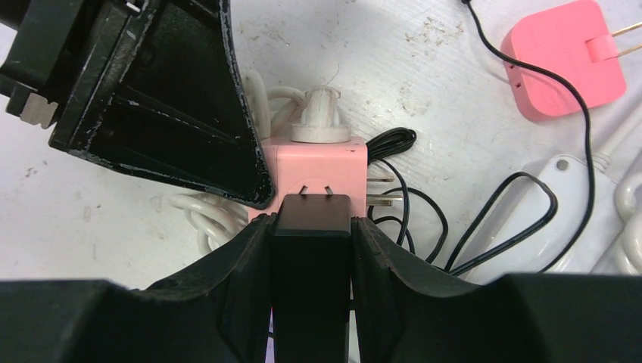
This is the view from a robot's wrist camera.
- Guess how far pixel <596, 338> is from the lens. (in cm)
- 3.0 centimetres.
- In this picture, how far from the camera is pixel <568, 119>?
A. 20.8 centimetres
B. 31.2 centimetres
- A. 20.8 centimetres
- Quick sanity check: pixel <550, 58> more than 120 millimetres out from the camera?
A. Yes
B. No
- A. Yes
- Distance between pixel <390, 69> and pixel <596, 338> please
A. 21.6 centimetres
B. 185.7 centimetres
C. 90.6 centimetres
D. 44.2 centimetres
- A. 21.6 centimetres
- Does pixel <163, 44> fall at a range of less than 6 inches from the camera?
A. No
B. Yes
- B. Yes
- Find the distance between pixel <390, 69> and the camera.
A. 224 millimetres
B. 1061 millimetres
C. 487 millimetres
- A. 224 millimetres
